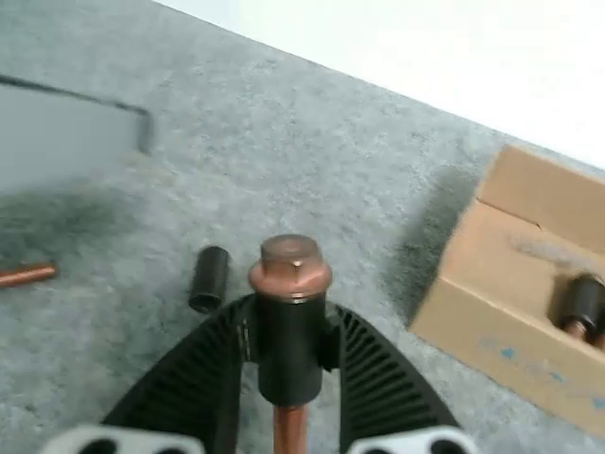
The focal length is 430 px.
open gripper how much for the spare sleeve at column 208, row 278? Roughly 1.7 centimetres
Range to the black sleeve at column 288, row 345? Roughly 10.3 centimetres
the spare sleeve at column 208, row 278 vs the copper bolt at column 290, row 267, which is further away The spare sleeve
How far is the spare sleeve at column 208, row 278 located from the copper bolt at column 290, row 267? Roughly 14.3 centimetres
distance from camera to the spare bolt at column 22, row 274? Roughly 21.9 centimetres
